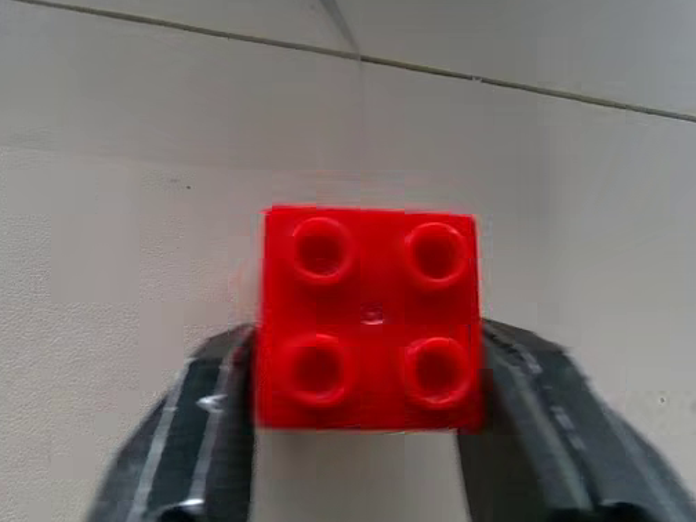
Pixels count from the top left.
Is the surface at (361, 22) less than 9.1 centimeters out from the lens? Yes or no?

No

Determine the additional camera distance of the surface at (678, 119) over the surface at (214, 296). Use centimeters.

4.8

From where this photo was taken, how far away is the surface at (269, 229)? Use centimeters.

8.1

Are the camera and the surface at (123, 119) separated by more than 20 centimeters? Yes or no?

No

Depth to the surface at (332, 13), please. Use centimeters.

12.9

Please estimate how far the surface at (431, 264) lies from the surface at (123, 119). Use centimeters.

7.1

